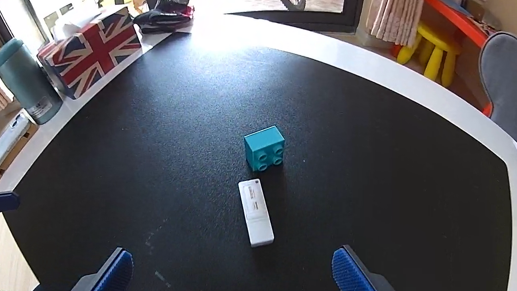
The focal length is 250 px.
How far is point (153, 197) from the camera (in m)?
0.229
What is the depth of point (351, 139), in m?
0.238
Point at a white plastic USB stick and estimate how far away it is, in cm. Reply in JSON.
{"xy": [256, 215], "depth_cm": 19.8}
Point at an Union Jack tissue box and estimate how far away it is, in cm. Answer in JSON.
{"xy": [74, 62], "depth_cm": 30.1}
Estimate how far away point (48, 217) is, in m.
0.231
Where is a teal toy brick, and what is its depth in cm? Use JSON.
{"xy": [265, 145], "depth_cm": 20.5}
